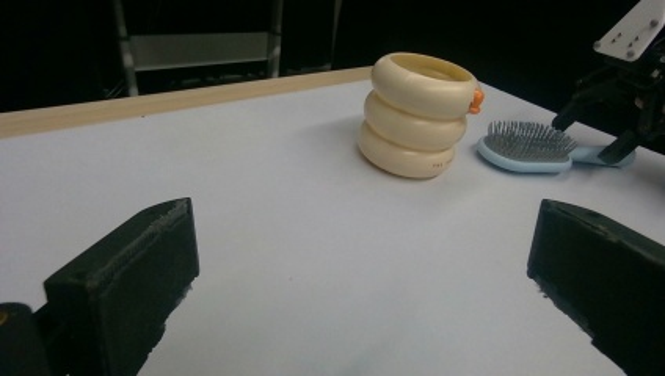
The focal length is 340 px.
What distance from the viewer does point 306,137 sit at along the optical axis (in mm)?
375

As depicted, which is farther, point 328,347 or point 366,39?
point 366,39

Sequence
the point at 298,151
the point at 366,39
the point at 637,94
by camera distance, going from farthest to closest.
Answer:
the point at 366,39, the point at 637,94, the point at 298,151

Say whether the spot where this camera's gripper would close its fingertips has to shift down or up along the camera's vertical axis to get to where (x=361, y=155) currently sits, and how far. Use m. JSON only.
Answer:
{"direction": "up", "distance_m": 0.042}

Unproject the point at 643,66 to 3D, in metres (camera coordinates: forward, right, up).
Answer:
(0.363, 0.333, 0.131)

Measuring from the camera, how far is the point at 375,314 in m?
0.209

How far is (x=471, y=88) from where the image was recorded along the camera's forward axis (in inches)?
11.61

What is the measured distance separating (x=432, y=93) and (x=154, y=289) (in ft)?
0.875

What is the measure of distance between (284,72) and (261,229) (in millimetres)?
2258

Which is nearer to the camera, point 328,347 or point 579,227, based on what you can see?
point 579,227

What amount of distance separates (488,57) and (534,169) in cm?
76.5

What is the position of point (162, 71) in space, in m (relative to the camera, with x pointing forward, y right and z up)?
(1.706, -0.858, 0.590)

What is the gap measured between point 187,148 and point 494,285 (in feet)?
0.933

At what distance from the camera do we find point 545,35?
0.879m

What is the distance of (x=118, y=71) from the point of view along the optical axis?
1.426m

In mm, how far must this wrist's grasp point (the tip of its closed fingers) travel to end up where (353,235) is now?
152

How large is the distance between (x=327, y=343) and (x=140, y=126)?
27.8cm

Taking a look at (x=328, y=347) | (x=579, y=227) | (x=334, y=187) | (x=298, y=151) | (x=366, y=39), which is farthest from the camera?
(x=366, y=39)

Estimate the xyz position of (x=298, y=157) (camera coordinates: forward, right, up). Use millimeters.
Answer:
(338, -34, 31)

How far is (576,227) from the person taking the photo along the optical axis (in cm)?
7.6

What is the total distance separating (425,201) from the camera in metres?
0.317

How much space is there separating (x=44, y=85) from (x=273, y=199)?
1.315 meters

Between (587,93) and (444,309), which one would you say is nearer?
(444,309)

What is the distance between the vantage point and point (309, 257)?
236 millimetres

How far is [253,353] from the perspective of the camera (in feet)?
0.578

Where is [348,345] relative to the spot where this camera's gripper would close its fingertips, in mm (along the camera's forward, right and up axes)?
(76, -1, -80)

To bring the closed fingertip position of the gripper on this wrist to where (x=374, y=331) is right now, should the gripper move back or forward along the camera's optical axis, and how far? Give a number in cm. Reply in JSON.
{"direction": "forward", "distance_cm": 8.6}
